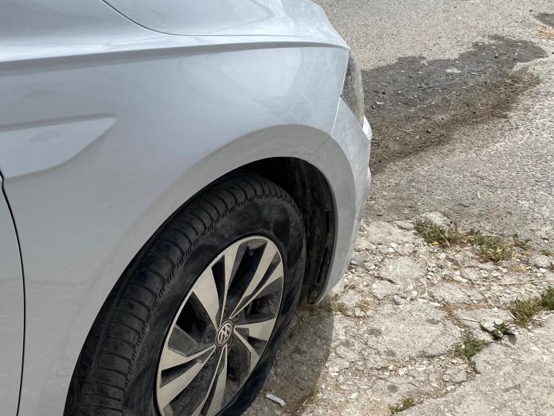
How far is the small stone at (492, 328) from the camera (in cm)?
245.9
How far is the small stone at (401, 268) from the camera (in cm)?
272.1
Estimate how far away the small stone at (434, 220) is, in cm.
301.4
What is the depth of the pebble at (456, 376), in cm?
227.0
